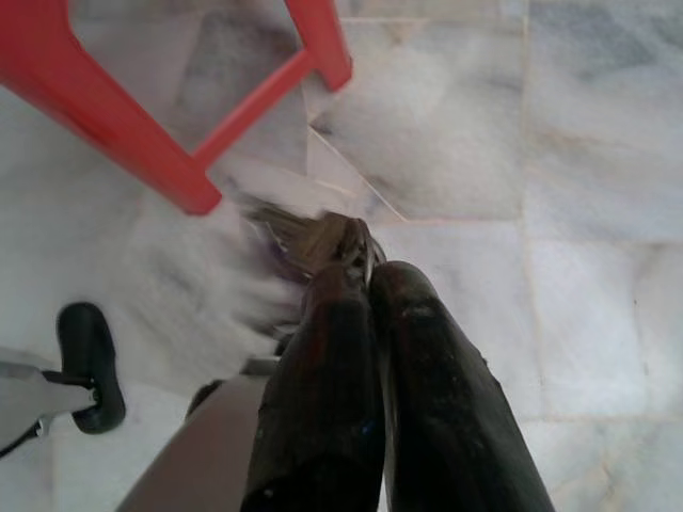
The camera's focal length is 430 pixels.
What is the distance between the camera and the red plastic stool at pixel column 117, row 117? about 392 mm
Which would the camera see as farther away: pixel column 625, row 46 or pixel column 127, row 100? pixel column 625, row 46
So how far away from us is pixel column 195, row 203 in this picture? about 616 mm
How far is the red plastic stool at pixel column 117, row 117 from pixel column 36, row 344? about 467 mm
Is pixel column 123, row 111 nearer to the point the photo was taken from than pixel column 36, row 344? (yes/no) yes
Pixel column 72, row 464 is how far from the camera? about 656 mm
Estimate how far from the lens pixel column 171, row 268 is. about 664 mm
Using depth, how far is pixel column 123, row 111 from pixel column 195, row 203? about 233 mm
